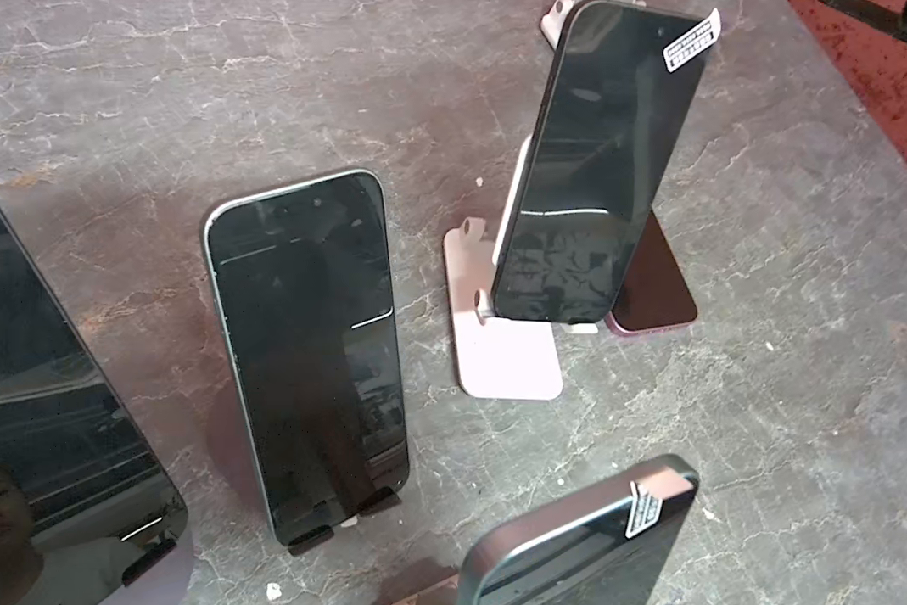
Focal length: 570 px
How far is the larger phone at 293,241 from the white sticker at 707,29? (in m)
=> About 0.203 meters.
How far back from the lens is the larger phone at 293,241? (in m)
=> About 0.206 meters.
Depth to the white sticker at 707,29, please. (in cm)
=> About 25.1 centimeters.
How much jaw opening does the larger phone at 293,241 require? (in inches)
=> About 2.7 inches.
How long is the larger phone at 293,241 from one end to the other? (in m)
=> About 0.143 meters.
